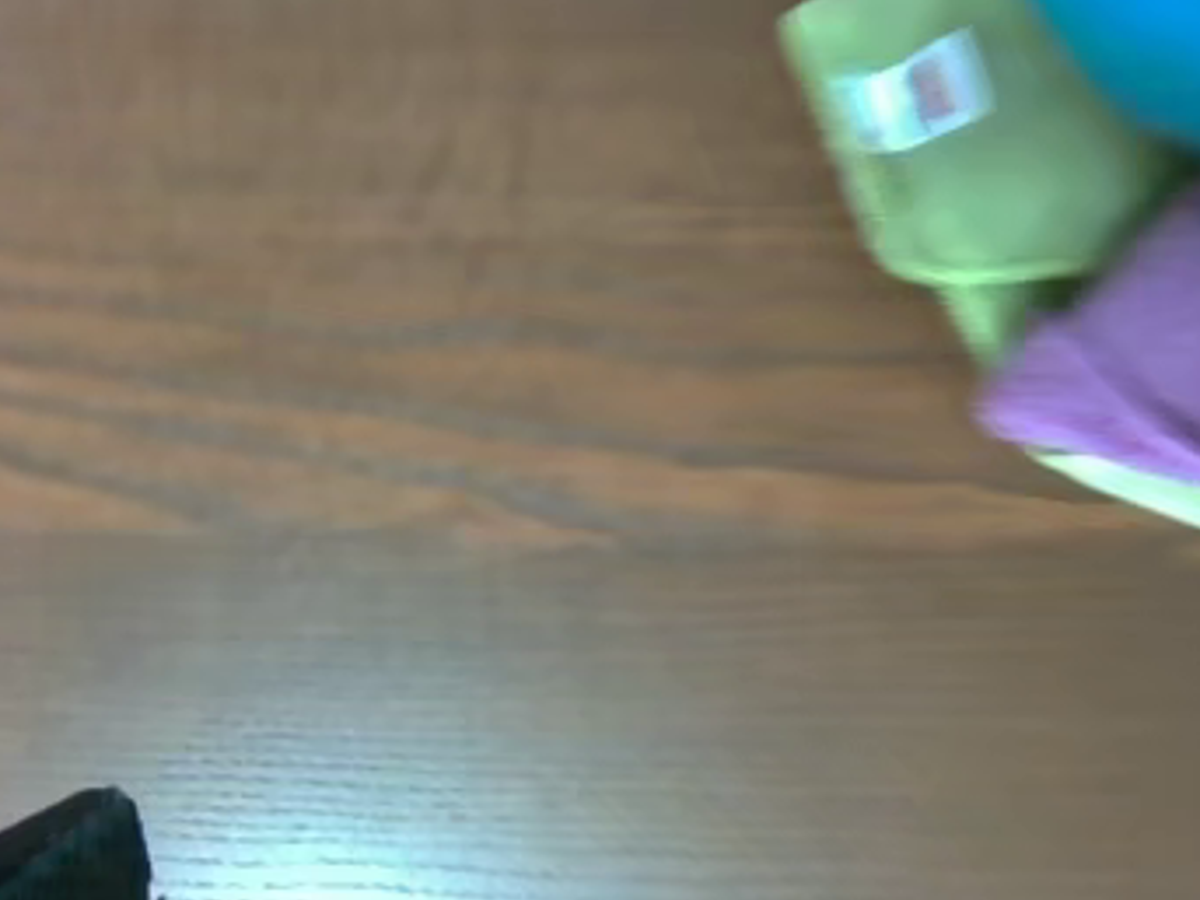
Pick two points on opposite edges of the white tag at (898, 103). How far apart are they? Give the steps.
Real size ≈ 3.1 cm
Opposite edges: (854, 121), (981, 71)
Size in pixels = sqrt((981 - 854)^2 + (121 - 71)^2) = 136 px
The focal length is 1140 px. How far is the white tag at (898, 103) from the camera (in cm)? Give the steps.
Depth = focal length * real size / size in pixels = 1140 * 3.1 / 136 = 26.0 cm
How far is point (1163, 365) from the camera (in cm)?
25.5
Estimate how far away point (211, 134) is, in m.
0.30
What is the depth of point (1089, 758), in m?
0.28
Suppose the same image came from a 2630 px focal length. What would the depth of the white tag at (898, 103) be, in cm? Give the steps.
Depth = focal length * real size / size in pixels = 2630 * 3.1 / 136 = 59.9 cm
